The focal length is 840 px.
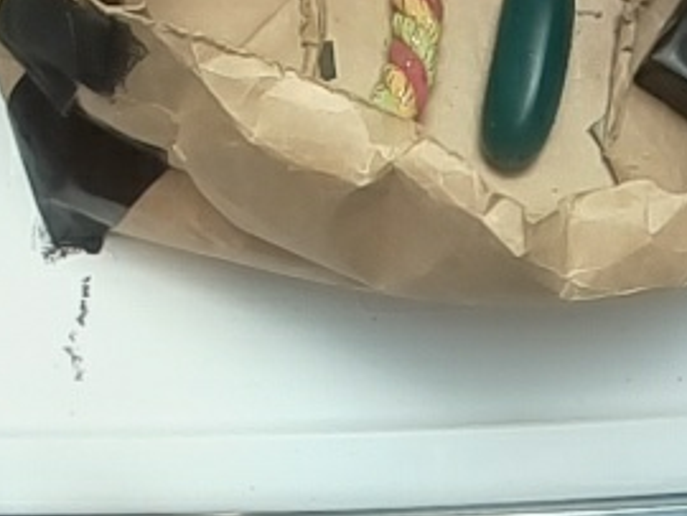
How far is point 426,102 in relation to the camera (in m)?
0.301

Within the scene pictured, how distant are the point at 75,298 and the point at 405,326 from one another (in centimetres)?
11.4

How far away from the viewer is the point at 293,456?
11.08 inches

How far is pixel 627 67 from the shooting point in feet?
0.973

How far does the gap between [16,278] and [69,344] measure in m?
0.030

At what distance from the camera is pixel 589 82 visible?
0.989ft

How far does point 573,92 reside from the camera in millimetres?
301

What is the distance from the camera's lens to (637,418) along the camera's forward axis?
11.22 inches

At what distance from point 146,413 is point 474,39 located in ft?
0.575

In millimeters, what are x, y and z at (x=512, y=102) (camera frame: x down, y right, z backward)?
(-52, 57, -285)

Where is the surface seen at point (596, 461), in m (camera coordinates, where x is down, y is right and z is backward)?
(0.069, 0.086, -0.283)

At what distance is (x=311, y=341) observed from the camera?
28.6 cm

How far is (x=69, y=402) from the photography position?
283 mm

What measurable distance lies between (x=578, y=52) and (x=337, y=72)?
0.087 metres

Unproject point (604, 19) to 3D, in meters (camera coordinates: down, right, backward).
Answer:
(-0.087, 0.094, -0.304)

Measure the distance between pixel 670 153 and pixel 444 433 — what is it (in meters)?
0.127

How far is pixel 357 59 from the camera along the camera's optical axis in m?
0.301

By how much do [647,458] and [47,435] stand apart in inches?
8.07
